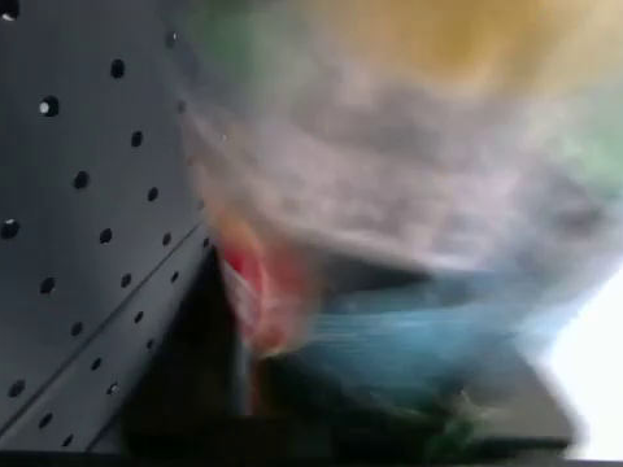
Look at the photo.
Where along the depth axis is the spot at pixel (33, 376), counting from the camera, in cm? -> The camera is 13.3 centimeters from the spot at pixel (33, 376).
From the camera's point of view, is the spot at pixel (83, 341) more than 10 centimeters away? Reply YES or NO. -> YES
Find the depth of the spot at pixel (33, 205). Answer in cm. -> I'd say 11.4 centimeters.
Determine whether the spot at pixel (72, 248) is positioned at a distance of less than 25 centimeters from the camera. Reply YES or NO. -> YES
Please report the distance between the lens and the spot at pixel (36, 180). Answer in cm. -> I'd say 11.2 centimeters.
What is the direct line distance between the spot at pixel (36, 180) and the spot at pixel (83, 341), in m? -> About 0.068 meters, straight-line.
